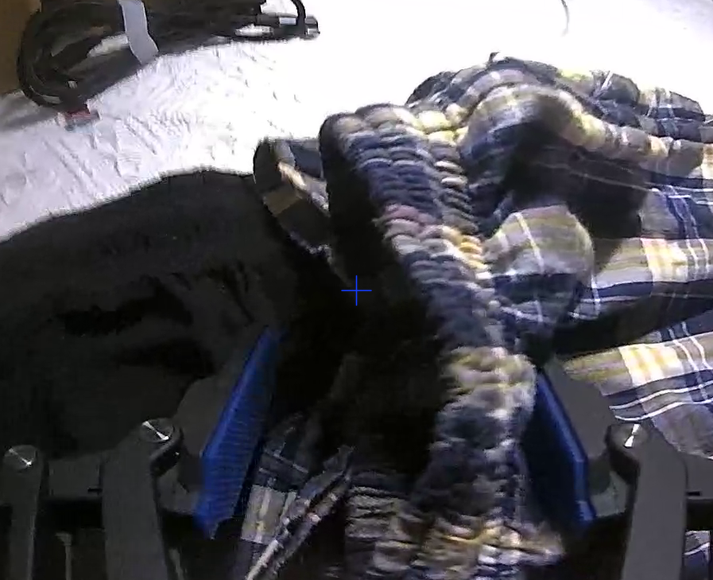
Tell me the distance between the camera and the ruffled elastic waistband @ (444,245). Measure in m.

around 0.09 metres

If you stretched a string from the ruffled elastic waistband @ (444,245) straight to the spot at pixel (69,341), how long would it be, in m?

around 0.10 metres

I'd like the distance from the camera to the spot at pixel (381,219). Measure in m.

around 0.09 metres

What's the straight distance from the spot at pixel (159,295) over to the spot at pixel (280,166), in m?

around 0.05 metres

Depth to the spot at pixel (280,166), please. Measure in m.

around 0.14 metres

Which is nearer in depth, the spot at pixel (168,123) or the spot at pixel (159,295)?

the spot at pixel (159,295)

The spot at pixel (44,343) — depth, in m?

around 0.11 metres

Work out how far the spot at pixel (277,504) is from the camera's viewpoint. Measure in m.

around 0.10 metres

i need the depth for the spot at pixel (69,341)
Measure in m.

around 0.11 metres

